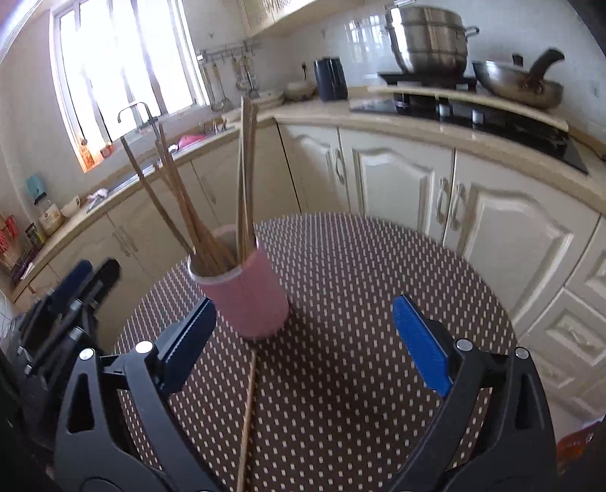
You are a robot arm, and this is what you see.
Find the real distance, not the image one, between the surface at 324,189 and the surface at 421,247. [metres] Answer in JSON. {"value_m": 0.74}
From the surface at 465,241, how far is the surface at 473,258? [metres] Answer in JSON. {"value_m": 0.06}
farther from camera: the surface at 473,258 or the surface at 314,292? Answer in JSON. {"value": "surface at 473,258"}
